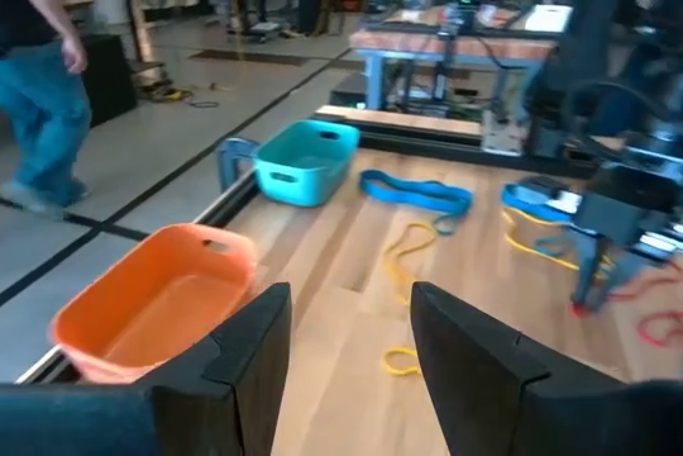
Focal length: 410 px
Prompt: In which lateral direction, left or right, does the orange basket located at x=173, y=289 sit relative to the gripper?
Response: Left

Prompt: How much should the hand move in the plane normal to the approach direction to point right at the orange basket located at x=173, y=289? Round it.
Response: 6 in to the left / 5 in down

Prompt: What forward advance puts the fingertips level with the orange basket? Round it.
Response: 10 in

